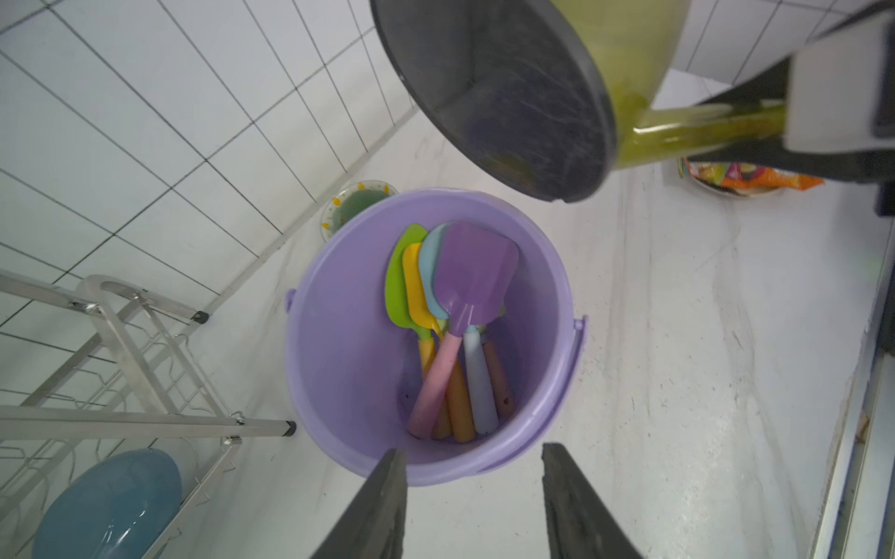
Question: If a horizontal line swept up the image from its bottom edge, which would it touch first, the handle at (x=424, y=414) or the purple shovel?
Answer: the handle

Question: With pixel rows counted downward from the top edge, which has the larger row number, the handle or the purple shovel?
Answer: the handle

